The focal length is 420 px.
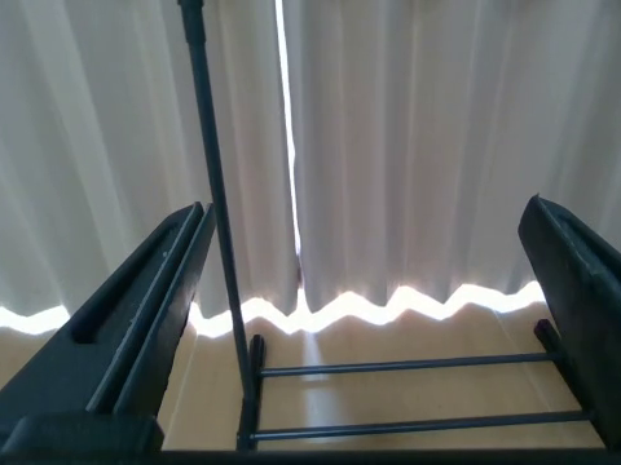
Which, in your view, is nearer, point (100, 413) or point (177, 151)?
point (100, 413)

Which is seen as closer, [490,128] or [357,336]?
[490,128]

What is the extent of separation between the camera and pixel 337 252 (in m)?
1.114

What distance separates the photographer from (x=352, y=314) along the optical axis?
1190 millimetres

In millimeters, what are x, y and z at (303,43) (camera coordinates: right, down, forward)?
(-13, -375, 832)

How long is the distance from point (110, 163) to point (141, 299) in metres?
0.918

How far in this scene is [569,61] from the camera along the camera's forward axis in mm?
848

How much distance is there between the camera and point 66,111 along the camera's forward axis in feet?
3.081

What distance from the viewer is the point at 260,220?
3.525 feet

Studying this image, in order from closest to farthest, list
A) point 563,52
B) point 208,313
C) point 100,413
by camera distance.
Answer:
point 100,413
point 563,52
point 208,313

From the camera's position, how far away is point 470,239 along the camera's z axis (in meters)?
1.087

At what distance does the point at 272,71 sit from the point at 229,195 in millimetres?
323

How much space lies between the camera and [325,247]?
1.095 metres

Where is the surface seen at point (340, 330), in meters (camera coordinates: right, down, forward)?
(0.085, 0.267, 1.152)

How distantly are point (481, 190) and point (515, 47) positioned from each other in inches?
12.93

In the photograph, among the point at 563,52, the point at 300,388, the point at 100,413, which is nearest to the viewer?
the point at 100,413

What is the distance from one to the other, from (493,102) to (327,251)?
530 millimetres

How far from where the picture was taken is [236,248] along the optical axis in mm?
1124

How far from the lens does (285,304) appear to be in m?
1.176

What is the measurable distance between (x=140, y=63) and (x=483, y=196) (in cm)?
83.2

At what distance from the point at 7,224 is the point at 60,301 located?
259mm

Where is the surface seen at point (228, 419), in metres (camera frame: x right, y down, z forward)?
(-0.181, 0.416, 0.948)

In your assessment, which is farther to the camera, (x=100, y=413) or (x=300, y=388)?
(x=300, y=388)
